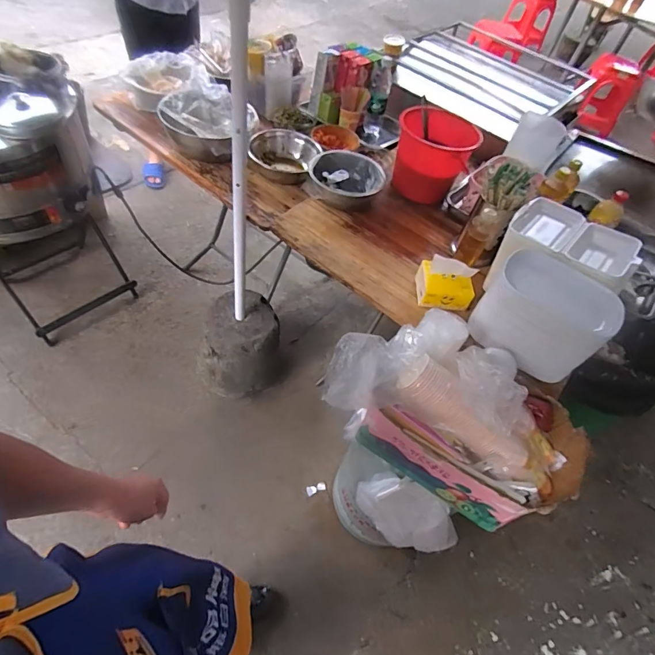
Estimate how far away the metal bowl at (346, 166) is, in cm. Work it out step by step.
Opposite edges: (308, 165), (385, 183)
Actual size ≈ 21.4 cm
Apparent size = sqrt((385 - 308)^2 + (183 - 165)^2) = 79 px
Focal length ≈ 420 px
Depth = focal length * actual size / apparent size = 420 * 21.4 / 79 = 113.8 cm
